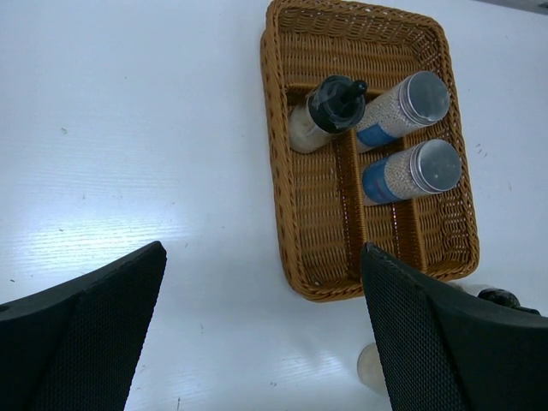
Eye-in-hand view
What forward advance puts the fingertips level with the wicker tray near [314, 38]? [inches] Roughly is fine.
Approximately 17 inches

left or right of the jaws: the wicker tray near [314, 38]
Right

